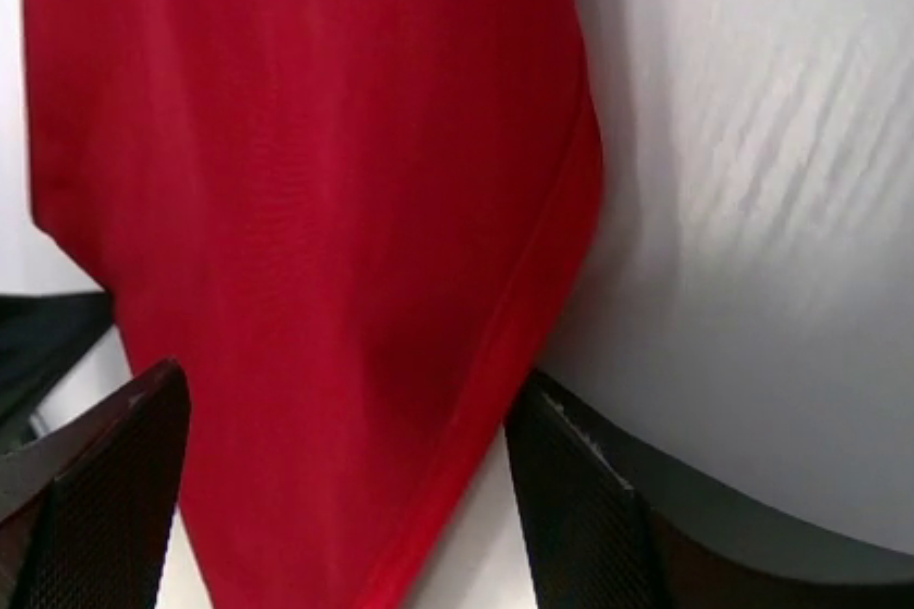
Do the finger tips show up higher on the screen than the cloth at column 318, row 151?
No.
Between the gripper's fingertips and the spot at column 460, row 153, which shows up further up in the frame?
The spot at column 460, row 153.
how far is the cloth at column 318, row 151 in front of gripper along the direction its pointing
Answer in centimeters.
4.8 cm.
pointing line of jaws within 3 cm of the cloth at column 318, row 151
Yes.
